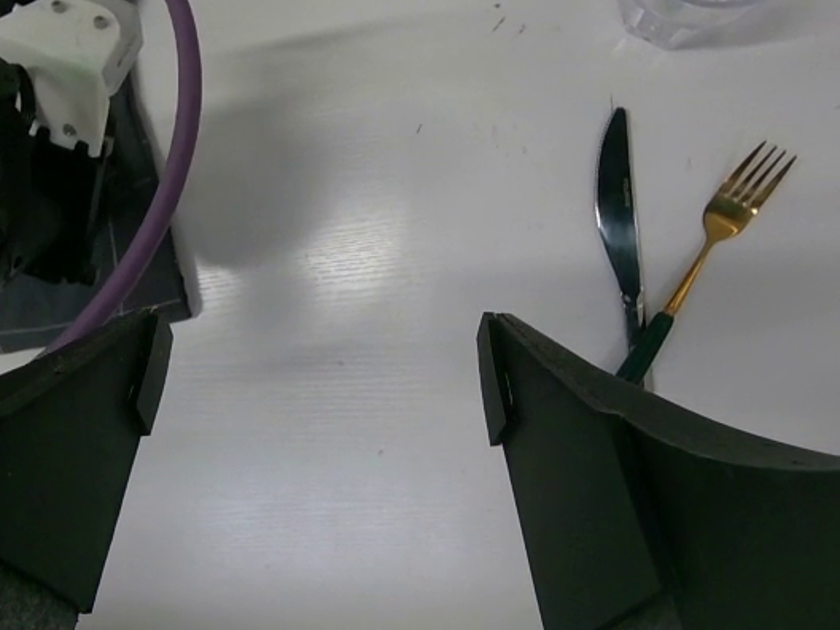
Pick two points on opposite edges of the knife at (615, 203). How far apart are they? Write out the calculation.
Actual size ≈ 12.9 cm
Opposite edges: (608, 124), (627, 339)
Size in pixels = √((627 − 608)² + (339 − 124)²) = 216 px
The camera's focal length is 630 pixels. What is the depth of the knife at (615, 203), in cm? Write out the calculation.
Depth = focal length × actual size / size in pixels = 630 × 12.9 / 216 = 37.6 cm
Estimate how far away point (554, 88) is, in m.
0.381
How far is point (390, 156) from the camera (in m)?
0.402
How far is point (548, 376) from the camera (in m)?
0.106
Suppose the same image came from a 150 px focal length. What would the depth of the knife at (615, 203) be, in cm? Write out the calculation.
Depth = focal length × actual size / size in pixels = 150 × 12.9 / 216 = 9.0 cm
